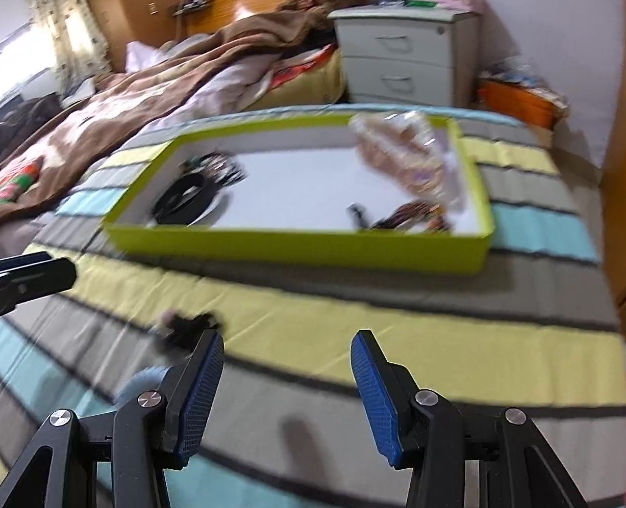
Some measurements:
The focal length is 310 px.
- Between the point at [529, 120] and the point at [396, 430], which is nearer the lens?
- The point at [396, 430].
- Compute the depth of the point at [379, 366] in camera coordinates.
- 0.093 metres.
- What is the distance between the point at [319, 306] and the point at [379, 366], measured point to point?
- It's about 0.080 metres.
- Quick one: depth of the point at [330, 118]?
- Looks like 0.267 metres.
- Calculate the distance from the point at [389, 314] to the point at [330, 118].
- I get 0.188 metres.
